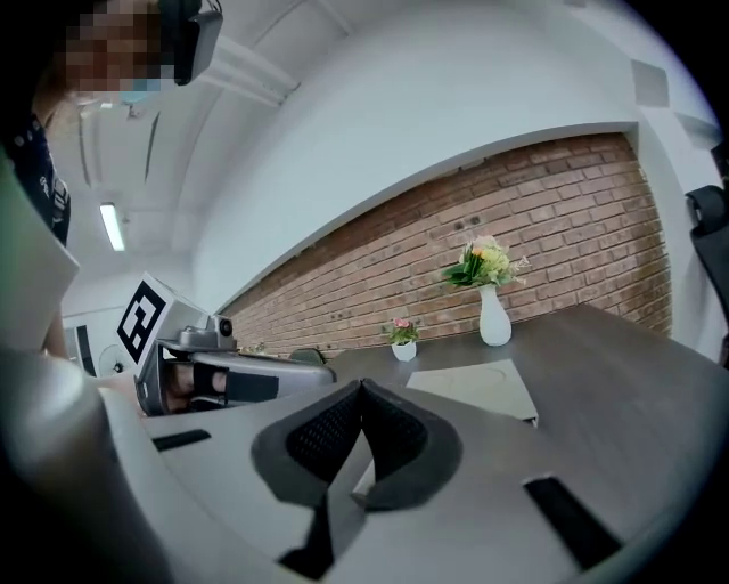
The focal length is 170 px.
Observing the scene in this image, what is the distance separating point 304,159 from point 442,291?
1036 mm

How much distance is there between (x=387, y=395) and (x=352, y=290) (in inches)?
33.24

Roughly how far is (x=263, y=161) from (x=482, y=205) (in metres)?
1.476

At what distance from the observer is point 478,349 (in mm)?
492

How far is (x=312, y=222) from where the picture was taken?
83.8 cm

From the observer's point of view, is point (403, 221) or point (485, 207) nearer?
point (485, 207)

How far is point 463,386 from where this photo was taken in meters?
0.293

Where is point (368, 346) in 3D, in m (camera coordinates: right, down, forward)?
(0.018, 0.291, 0.913)

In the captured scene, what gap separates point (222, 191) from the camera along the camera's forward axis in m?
1.385

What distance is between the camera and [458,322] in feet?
2.223

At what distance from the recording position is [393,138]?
22.80 inches

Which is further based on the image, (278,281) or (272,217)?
(278,281)

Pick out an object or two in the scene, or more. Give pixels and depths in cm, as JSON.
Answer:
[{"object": "lid", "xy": [480, 388], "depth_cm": 26.4}, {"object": "small pot", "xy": [404, 349], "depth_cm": 60.4}]

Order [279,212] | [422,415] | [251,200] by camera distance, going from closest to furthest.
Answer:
[422,415]
[279,212]
[251,200]

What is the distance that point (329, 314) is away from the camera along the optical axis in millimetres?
1023

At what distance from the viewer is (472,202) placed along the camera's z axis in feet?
1.934

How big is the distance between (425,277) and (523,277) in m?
0.407

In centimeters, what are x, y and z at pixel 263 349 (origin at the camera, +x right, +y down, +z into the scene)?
(-95.4, 53.3, 143.8)
